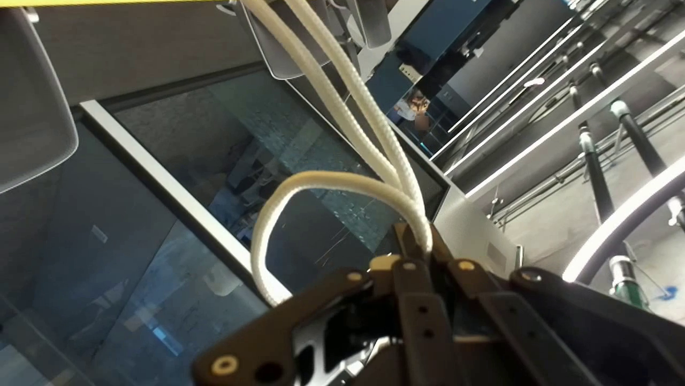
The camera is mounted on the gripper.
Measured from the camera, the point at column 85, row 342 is 3711 mm away.
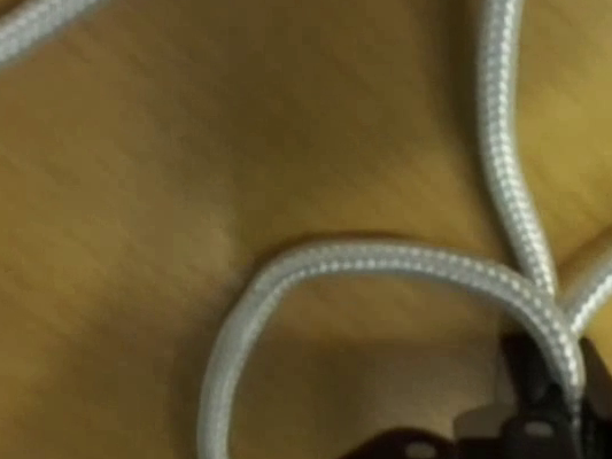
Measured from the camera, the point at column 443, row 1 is 144 mm away.
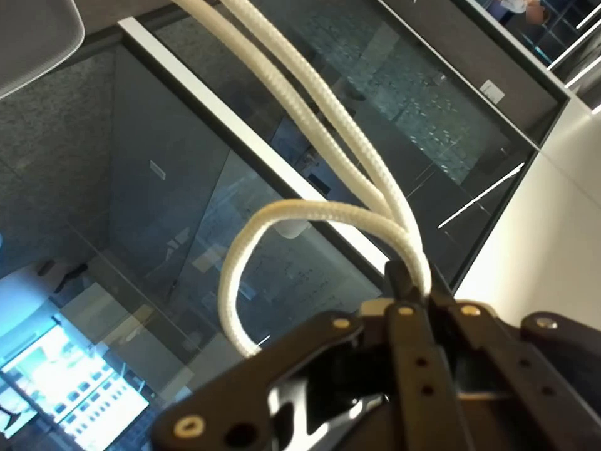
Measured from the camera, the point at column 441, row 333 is 135 mm away.
